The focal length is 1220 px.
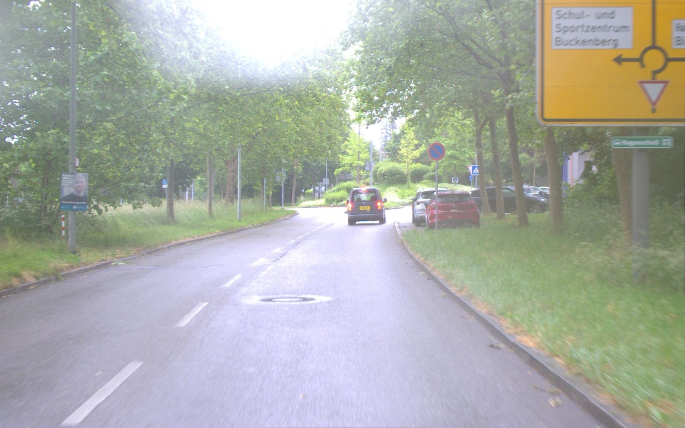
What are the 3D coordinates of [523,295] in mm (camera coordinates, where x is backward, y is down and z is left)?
(-14772, 1033, -2220)

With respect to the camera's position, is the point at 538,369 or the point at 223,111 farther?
the point at 223,111

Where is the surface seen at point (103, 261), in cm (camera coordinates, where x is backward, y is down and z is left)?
(-2657, 112, 513)

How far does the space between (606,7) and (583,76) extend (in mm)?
907

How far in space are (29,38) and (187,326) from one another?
65.1ft

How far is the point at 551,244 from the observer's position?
81.2 feet

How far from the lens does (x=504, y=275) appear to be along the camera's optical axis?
18.2 meters

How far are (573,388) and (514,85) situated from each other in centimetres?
674

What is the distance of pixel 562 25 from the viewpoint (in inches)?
596

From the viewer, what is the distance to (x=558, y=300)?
1433 centimetres

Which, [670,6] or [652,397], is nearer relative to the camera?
[652,397]

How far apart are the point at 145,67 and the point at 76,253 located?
38.5 feet

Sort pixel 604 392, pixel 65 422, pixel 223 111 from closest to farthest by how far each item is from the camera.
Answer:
pixel 65 422
pixel 604 392
pixel 223 111

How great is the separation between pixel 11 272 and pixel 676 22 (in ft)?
38.1

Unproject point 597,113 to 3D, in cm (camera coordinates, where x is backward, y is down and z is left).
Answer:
(-1506, -117, -317)

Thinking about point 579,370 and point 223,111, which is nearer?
point 579,370

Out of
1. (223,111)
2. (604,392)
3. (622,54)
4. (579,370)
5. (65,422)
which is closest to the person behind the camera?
(65,422)

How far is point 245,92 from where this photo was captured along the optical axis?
165 ft

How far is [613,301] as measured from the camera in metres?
13.4

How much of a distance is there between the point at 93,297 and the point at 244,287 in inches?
96.4

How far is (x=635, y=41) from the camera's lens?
49.2 ft

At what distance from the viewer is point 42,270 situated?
21822 mm

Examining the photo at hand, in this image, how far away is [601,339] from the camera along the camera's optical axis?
34.4 feet
